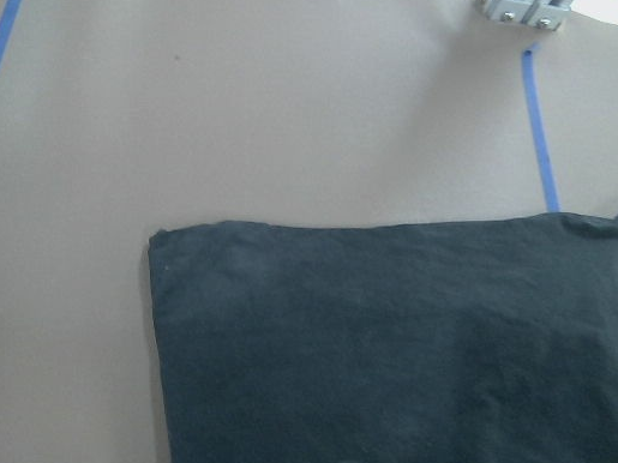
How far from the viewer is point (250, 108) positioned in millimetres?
397

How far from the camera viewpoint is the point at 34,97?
0.366 metres

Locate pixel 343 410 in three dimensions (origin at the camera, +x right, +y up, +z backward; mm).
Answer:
(19, -100, -310)

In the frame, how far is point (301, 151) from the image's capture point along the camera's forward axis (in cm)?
39.0

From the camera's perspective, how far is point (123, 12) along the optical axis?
413 mm

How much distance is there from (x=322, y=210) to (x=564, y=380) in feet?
0.593

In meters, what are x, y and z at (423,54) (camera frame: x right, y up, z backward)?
(0.091, 0.141, -0.453)

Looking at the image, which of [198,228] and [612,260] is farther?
[612,260]

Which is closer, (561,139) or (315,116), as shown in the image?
(315,116)

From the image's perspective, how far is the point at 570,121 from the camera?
450mm

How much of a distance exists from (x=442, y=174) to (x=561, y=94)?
0.464 feet

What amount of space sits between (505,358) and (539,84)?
0.239m

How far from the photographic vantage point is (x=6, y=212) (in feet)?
1.075

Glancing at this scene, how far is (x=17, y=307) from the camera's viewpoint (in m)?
0.305

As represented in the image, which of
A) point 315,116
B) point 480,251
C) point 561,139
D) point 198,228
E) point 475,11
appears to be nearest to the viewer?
point 198,228

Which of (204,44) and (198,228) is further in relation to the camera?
(204,44)

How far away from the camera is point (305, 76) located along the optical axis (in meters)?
0.420

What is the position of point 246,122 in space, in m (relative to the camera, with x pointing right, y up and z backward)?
(-0.044, 0.076, -0.391)

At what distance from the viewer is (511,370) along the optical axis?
338mm

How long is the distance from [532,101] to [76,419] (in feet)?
1.302

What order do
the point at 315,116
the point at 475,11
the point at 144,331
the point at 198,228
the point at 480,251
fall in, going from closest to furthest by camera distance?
the point at 144,331, the point at 198,228, the point at 480,251, the point at 315,116, the point at 475,11

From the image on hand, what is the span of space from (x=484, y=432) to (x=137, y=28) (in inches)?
14.13

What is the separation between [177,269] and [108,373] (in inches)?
2.74
